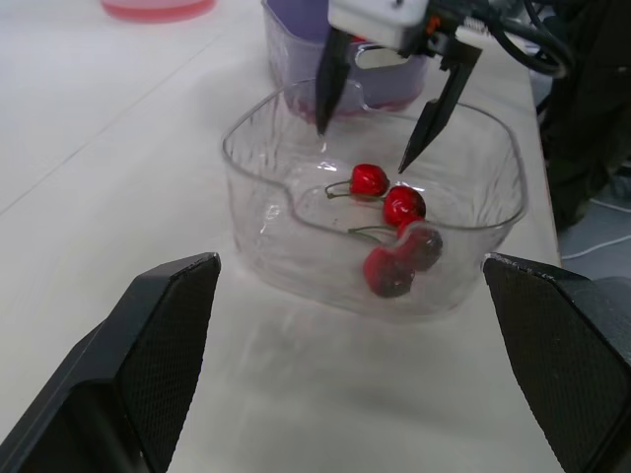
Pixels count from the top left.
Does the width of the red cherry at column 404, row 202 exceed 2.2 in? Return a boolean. false
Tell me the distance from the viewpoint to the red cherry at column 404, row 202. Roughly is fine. about 11 in
